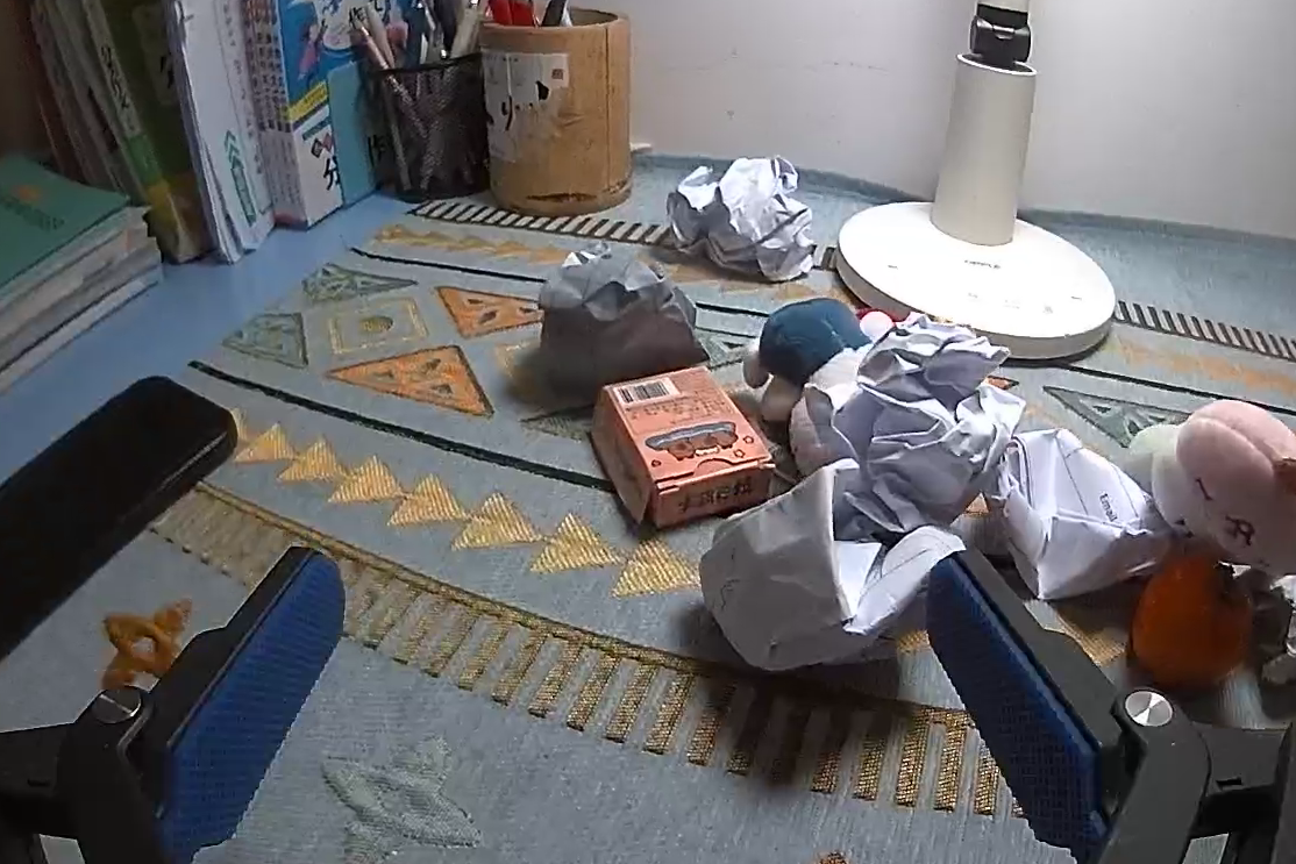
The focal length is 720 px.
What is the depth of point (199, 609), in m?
0.19
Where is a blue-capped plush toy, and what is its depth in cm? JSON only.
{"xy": [800, 336], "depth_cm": 23.1}
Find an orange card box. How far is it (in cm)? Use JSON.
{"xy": [678, 452], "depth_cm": 22.1}
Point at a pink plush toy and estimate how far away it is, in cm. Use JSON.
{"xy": [1233, 478], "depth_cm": 11.9}
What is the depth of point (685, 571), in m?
0.21
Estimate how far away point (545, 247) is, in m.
0.40
